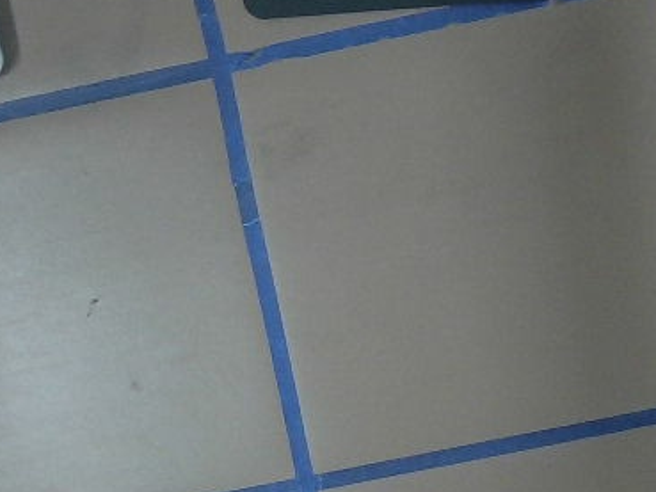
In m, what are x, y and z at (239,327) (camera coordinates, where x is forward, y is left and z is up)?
(0.456, 0.049, -0.045)

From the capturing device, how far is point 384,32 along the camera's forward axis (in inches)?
16.96

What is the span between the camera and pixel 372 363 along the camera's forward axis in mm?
462

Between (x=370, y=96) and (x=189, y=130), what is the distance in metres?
0.097

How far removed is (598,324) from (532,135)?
0.365 ft

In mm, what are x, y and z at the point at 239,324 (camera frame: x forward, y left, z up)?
(455, 49, -43)

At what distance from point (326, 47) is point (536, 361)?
207 mm

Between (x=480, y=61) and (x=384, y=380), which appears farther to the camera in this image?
(x=384, y=380)

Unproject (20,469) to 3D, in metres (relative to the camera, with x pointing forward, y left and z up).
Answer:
(0.466, 0.175, -0.127)

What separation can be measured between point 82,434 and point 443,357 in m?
0.207

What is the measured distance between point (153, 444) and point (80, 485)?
1.93 inches

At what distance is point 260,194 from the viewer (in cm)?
44.3

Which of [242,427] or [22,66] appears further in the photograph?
[242,427]

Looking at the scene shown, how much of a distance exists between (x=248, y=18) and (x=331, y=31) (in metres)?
0.044

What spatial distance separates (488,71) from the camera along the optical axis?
0.436m

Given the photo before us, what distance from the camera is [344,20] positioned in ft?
1.407

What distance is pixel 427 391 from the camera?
1.527ft

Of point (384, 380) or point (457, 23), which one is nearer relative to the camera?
point (457, 23)

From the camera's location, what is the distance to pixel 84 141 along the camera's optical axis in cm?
43.5

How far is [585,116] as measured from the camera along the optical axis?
1.447 feet

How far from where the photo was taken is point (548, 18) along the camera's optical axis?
432mm
